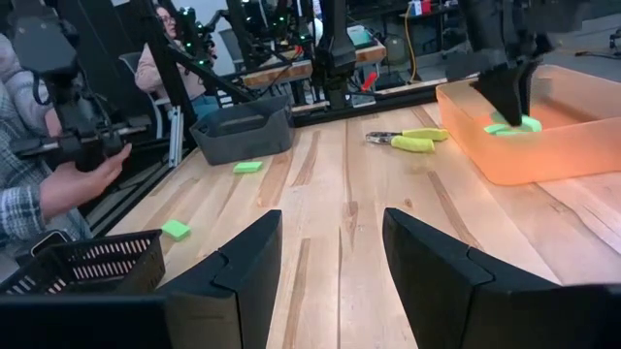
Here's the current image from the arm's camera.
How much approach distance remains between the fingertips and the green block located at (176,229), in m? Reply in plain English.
Ignoring sideways offset, the green block located at (176,229) is ahead of the fingertips along the gripper's pointing direction by 0.283 m.
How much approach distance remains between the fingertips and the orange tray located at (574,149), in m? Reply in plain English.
Ignoring sideways offset, the orange tray located at (574,149) is ahead of the fingertips along the gripper's pointing direction by 0.231 m.
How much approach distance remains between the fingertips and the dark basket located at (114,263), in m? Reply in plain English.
Ignoring sideways offset, the dark basket located at (114,263) is ahead of the fingertips along the gripper's pointing direction by 0.211 m.
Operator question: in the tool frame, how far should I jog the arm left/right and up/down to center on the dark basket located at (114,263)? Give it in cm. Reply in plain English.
Aligning the claw with the dark basket located at (114,263) in gripper coordinates takes 23.9 cm left and 16.9 cm down.
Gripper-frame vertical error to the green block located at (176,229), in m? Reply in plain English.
The gripper's vertical error to the green block located at (176,229), expressed in its own frame, is 0.165 m down.
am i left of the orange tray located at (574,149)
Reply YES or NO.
YES
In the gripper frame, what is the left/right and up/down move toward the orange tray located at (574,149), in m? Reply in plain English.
Aligning the claw with the orange tray located at (574,149) in the end effector's frame takes 0.274 m right and 0.037 m down.
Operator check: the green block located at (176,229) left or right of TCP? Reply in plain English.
Relative to my fingers, the green block located at (176,229) is on my left.
